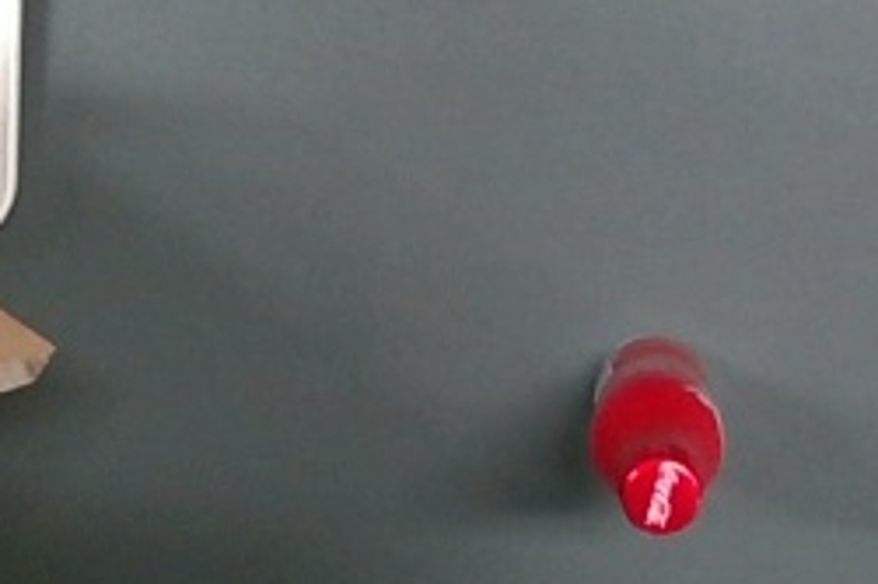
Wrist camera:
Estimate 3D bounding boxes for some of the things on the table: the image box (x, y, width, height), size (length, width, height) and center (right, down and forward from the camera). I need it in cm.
1. red bottle: [591, 339, 133, 196], [4.4, 3.7, 19.1], [8.5, 4.9, 53.9] cm

